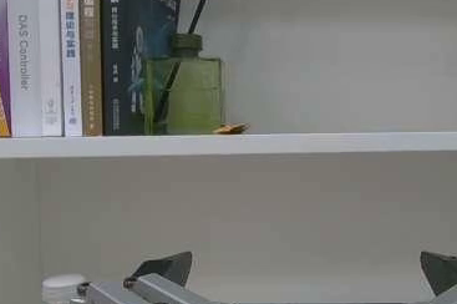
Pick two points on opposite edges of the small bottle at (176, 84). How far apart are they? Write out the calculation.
Physical size ~ 8.5 cm
Edge pixels: (146, 84), (221, 84)
Size in pixels = 221 - 146 = 75 px
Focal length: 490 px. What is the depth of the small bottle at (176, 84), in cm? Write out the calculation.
Distance from the camera = focal length * physical size / size in pixels = 490 * 8.5 / 75 = 55.5 cm
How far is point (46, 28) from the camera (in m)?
0.487
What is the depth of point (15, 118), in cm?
49.2
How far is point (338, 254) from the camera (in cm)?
71.9
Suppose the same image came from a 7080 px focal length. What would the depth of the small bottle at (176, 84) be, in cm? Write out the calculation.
Distance from the camera = focal length * physical size / size in pixels = 7080 * 8.5 / 75 = 802.4 cm
